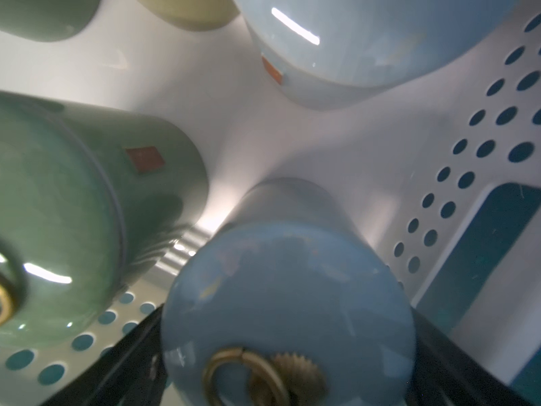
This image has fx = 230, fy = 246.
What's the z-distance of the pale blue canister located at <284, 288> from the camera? approximately 0.063 m
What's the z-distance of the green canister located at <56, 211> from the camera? approximately 0.062 m
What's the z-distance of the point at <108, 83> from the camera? approximately 0.139 m
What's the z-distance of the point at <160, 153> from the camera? approximately 0.097 m
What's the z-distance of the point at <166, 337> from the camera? approximately 0.071 m
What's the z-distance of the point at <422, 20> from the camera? approximately 0.047 m
